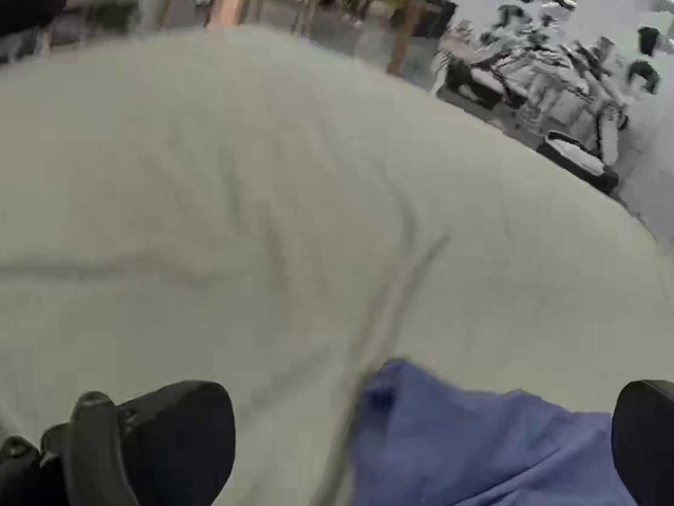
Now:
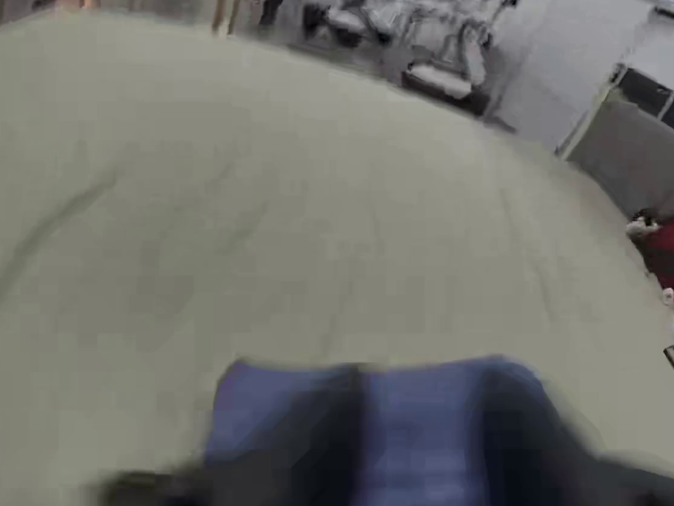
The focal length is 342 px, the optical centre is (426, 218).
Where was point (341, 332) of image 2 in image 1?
[615, 374]
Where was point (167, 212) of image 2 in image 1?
[497, 272]
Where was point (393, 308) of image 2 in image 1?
[632, 362]
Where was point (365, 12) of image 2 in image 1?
[502, 73]
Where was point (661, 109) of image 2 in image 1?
out of view
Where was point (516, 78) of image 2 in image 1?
[643, 162]
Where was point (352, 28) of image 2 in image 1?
[494, 88]
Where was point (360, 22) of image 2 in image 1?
[500, 84]
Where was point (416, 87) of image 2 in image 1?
[558, 160]
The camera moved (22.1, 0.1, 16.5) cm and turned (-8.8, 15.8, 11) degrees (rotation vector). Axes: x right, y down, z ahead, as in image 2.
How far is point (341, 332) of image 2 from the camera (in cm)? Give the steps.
Same point in image 1: (615, 374)
Lens distortion: too large to triangulate
Estimated depth: about 26.4 cm
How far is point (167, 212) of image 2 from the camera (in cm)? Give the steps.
Same point in image 1: (497, 272)
Lens distortion: too large to triangulate
Estimated depth: about 26.4 cm
